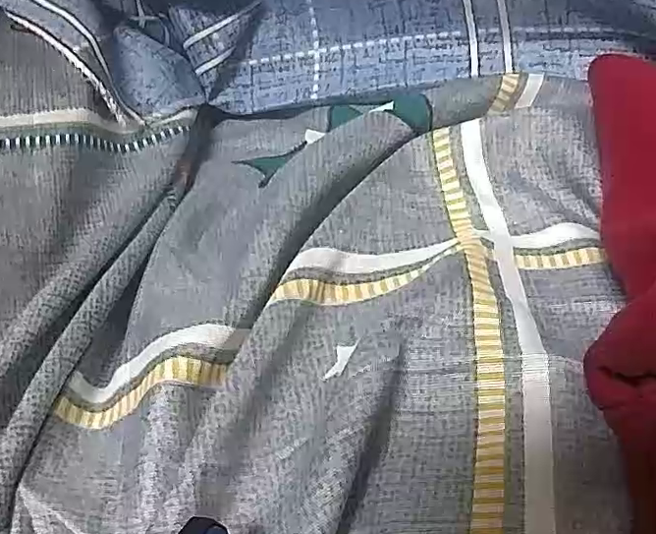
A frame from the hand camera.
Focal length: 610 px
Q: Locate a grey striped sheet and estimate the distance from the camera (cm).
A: (281, 388), 15.0 centimeters
